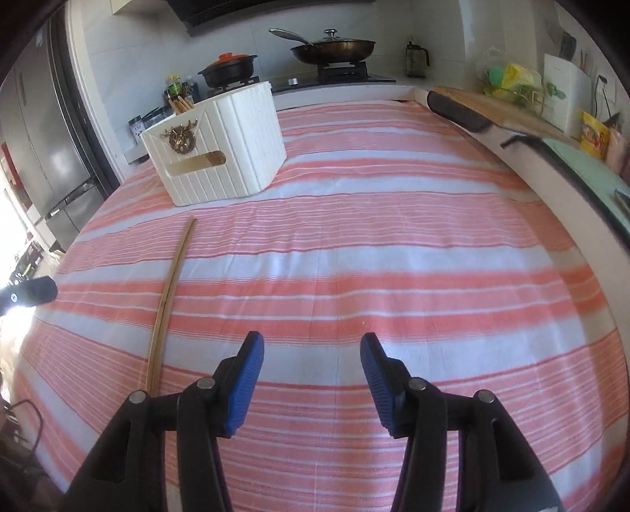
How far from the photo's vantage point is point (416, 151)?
0.291m

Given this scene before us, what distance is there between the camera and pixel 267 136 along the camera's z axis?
262mm

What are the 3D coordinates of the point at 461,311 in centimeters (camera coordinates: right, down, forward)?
(10.1, 2.6, 13.9)

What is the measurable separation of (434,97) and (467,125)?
17.8 cm

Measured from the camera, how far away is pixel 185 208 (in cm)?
29.1

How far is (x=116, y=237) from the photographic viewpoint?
0.960ft

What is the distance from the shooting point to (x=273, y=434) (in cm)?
11.2

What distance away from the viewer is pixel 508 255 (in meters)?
0.158

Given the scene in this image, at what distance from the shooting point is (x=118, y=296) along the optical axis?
20.5 cm

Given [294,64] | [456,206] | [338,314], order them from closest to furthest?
[338,314], [456,206], [294,64]

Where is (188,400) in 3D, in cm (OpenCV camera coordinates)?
(-4.1, 4.2, 6.4)

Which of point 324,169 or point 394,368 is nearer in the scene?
point 394,368

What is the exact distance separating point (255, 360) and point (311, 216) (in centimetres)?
15.9

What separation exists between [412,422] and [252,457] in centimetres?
9.5

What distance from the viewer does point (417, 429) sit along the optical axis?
5.3 centimetres

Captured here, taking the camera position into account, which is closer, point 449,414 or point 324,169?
point 449,414

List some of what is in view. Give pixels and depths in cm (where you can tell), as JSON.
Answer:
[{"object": "fridge", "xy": [43, 149]}, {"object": "holder", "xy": [221, 149], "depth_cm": 22.7}, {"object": "chopsticks", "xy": [169, 291], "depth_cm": 19.3}]

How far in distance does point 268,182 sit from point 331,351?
0.717ft
